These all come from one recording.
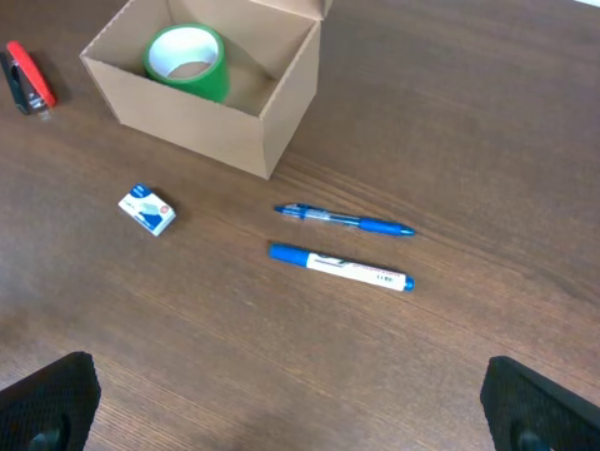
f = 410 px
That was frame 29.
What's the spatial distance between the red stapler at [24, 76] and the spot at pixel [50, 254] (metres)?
0.238
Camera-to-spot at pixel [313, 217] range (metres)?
0.416
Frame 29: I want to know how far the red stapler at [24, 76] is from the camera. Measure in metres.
0.479
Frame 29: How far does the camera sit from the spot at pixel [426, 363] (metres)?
0.362
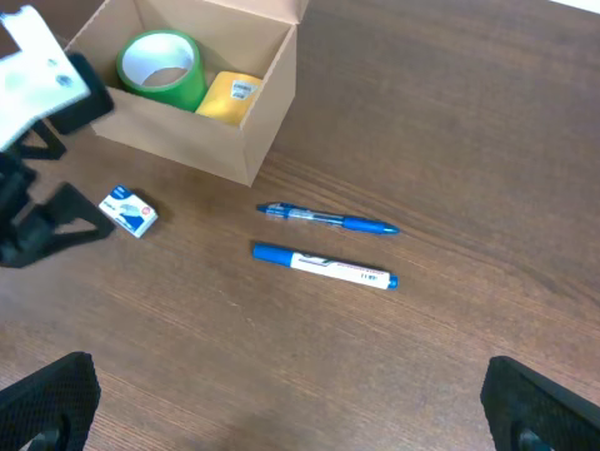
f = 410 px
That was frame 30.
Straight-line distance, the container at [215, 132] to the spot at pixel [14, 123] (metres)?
0.157
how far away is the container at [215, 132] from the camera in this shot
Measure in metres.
0.362
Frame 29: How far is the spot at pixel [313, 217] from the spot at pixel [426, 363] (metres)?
0.173
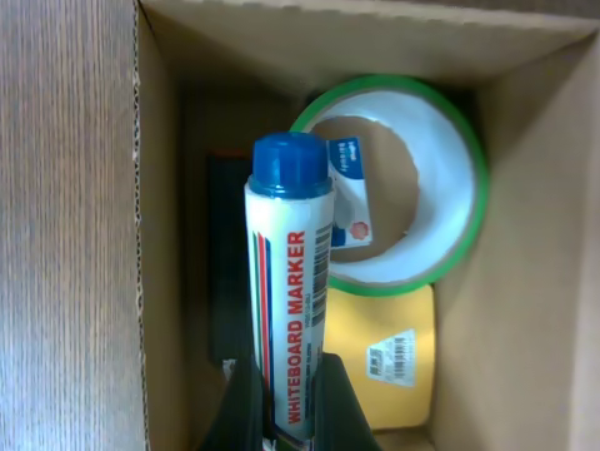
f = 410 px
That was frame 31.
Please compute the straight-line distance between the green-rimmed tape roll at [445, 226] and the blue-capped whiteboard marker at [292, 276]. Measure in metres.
0.127
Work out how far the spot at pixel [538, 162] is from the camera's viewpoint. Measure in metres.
0.144
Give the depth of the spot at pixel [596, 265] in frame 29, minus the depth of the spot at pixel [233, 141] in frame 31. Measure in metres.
0.204
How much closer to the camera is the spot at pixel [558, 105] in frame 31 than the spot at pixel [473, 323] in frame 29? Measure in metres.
0.242
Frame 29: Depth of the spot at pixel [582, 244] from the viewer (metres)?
0.410
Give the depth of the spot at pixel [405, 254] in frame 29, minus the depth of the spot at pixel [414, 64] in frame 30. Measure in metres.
-0.108
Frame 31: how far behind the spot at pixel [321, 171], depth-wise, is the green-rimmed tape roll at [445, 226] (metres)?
0.111
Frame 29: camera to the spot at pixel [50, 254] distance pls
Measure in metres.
0.402
